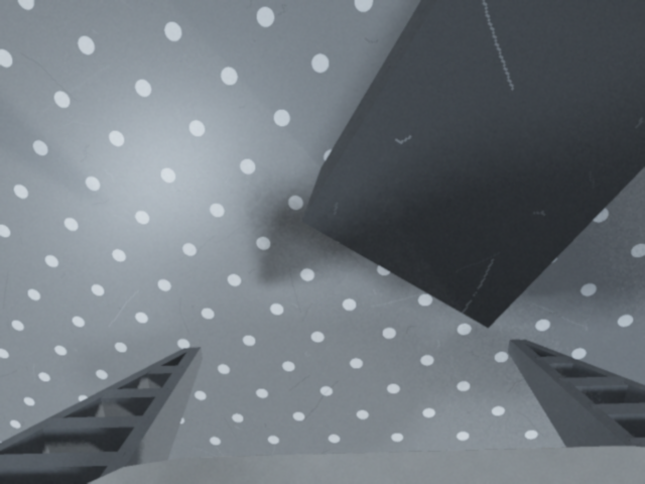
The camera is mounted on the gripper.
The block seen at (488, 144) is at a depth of 7.4 centimetres.
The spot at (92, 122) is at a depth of 12.4 centimetres.
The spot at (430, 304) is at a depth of 14.0 centimetres.
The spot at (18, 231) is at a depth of 14.2 centimetres.
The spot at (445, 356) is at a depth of 14.8 centimetres.
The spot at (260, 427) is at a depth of 17.1 centimetres.
